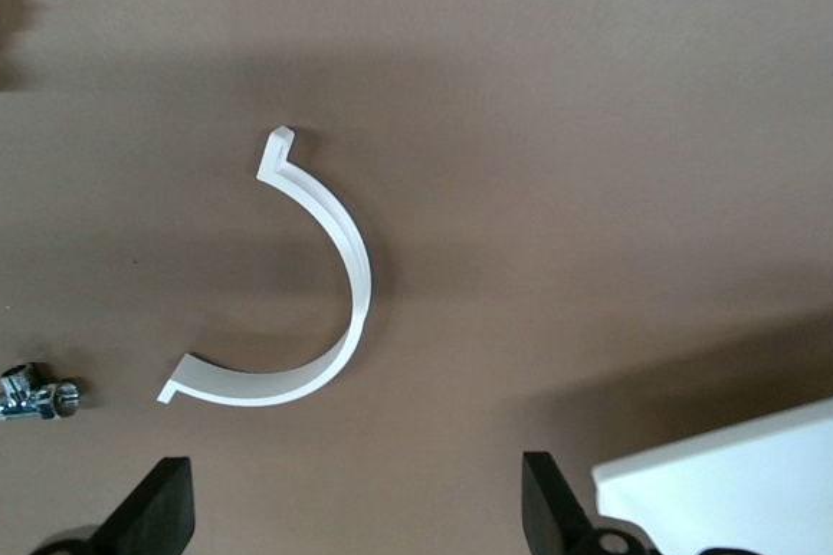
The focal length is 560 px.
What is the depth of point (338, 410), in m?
0.37
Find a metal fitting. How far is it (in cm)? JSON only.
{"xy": [29, 393], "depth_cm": 37.1}
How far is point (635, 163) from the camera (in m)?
0.29
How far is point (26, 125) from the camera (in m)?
0.31
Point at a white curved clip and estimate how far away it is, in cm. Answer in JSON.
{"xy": [360, 283], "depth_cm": 31.3}
